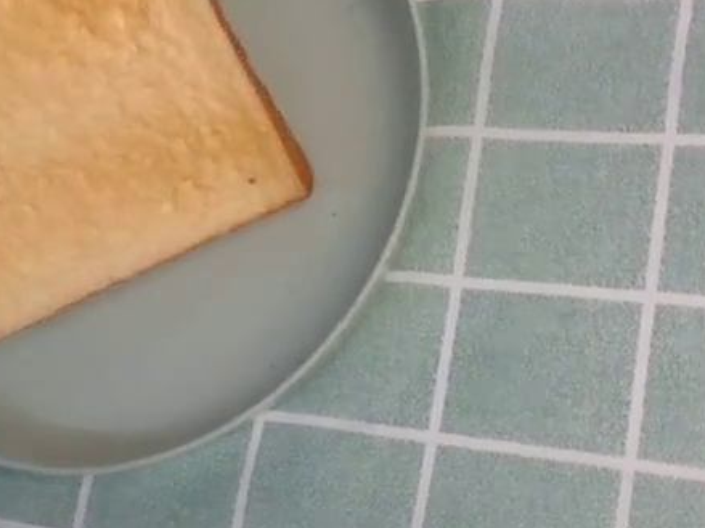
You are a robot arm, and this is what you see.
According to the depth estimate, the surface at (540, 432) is 0.35 metres from the camera.
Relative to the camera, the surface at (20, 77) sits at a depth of 0.37 metres.
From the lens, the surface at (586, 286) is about 0.36 metres away.
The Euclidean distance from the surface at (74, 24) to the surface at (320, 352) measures 0.11 metres.
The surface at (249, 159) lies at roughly 0.37 metres from the camera.
